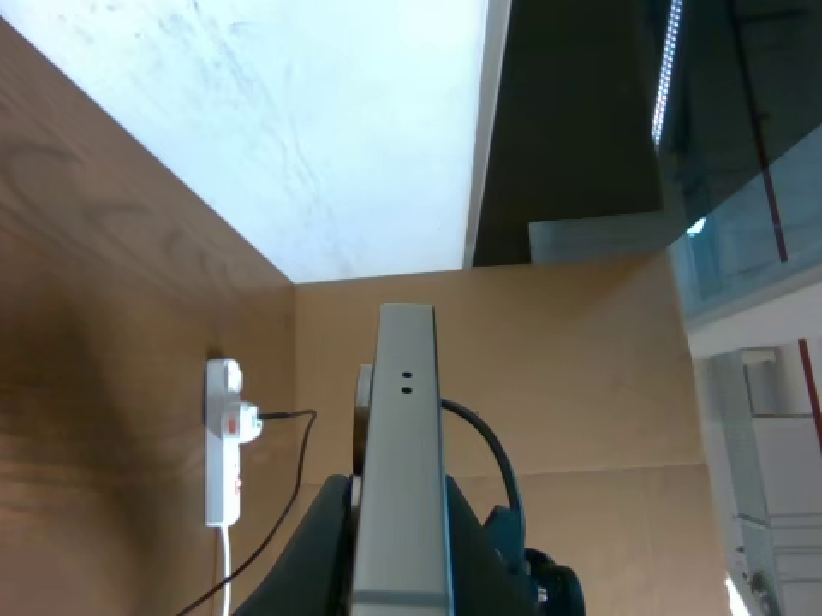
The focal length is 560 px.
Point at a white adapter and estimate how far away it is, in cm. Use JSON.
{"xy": [232, 425], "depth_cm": 67.8}
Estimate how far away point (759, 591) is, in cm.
282.6
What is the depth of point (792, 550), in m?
2.676
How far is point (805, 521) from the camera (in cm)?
266.6
